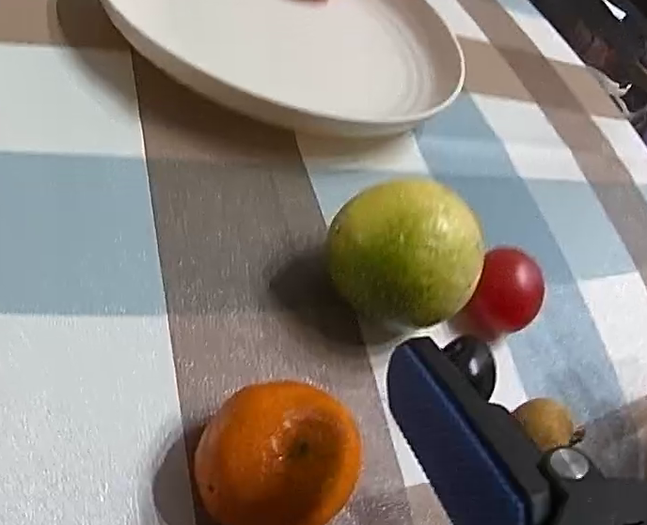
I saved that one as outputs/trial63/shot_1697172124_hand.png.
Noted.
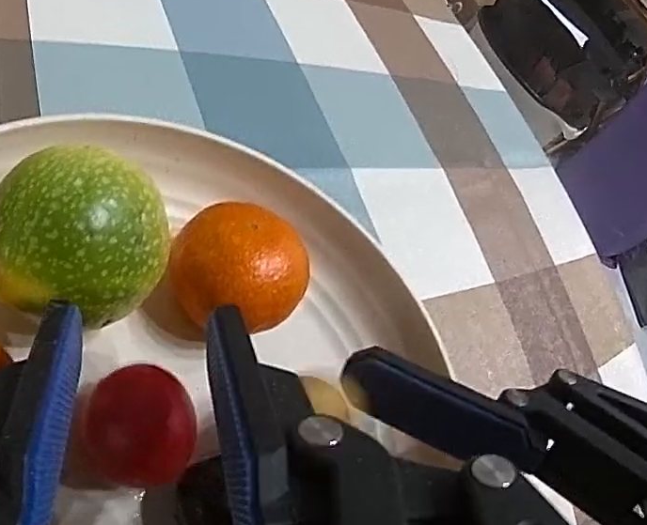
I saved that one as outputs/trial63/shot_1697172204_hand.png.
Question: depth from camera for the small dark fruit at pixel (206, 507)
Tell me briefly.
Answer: Around 152 mm.

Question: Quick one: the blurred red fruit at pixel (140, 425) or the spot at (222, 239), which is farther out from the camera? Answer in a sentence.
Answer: The spot at (222, 239), it's more distant.

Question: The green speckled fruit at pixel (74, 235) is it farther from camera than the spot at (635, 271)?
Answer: no

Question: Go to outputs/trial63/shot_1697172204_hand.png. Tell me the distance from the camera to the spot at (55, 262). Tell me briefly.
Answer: Approximately 134 mm.

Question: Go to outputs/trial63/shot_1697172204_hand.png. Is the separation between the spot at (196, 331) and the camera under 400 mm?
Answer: yes

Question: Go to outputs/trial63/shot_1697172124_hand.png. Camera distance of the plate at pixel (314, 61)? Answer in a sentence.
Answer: Its depth is about 314 mm.

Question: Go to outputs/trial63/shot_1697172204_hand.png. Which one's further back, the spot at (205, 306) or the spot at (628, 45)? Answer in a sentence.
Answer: The spot at (628, 45), it's more distant.

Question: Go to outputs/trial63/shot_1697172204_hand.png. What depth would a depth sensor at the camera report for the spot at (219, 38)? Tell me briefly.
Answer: 292 mm or so.

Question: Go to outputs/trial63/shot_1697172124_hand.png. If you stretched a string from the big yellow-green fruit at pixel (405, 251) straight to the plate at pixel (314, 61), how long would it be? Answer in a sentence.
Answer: It comes to 166 mm.

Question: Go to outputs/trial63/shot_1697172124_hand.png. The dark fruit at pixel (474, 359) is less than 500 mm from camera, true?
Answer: yes

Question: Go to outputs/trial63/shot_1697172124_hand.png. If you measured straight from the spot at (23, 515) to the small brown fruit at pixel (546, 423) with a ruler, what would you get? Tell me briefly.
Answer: Straight line: 178 mm.

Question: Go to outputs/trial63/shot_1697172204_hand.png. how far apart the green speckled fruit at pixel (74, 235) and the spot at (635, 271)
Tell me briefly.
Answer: Around 1748 mm.

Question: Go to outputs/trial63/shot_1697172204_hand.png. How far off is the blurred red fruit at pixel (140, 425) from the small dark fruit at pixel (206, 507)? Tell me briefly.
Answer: Just about 35 mm.

